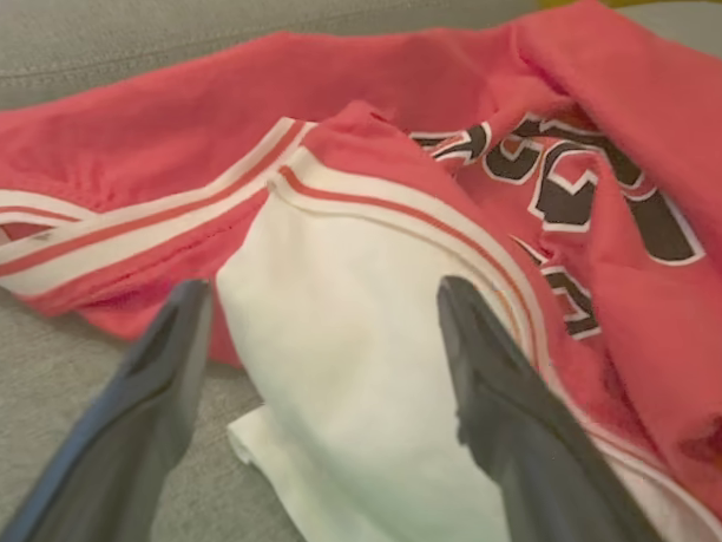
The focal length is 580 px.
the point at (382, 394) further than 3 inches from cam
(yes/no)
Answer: Yes.
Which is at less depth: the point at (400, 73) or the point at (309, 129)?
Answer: The point at (309, 129).
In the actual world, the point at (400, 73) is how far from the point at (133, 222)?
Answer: 4.6 inches.
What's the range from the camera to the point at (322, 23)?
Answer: 16.9 inches.
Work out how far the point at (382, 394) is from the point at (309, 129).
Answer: 4.0 inches.
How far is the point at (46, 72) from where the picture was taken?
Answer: 13.3 inches.
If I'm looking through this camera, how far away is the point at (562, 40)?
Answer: 11.3 inches.
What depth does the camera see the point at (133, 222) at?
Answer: 6.6 inches.
